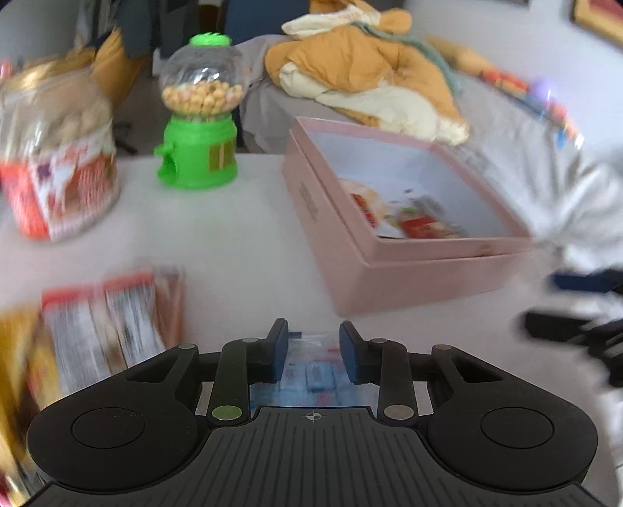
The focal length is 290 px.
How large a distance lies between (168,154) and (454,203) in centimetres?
32.6

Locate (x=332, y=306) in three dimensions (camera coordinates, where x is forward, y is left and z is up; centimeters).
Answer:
(19.9, -1.3, -3.3)

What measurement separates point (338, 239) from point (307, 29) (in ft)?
3.657

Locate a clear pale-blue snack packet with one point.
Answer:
(312,374)

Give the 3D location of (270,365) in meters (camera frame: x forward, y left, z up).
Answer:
(0.093, 0.014, -0.036)

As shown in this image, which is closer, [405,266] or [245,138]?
[405,266]

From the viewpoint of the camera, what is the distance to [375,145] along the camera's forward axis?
32.7 centimetres

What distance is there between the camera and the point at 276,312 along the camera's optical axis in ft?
0.606

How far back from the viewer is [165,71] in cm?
19.9

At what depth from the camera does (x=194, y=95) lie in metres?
0.210

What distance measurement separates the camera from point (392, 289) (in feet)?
0.621

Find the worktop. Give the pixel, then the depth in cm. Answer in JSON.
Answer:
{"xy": [241, 250], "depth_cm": 21.8}

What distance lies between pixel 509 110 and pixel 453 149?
27.9 cm

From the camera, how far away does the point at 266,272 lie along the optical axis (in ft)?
0.682

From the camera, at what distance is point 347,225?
0.184 metres

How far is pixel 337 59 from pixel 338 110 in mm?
183

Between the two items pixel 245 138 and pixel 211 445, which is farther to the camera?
pixel 245 138

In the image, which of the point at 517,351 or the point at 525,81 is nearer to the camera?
the point at 517,351

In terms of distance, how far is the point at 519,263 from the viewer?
238 mm
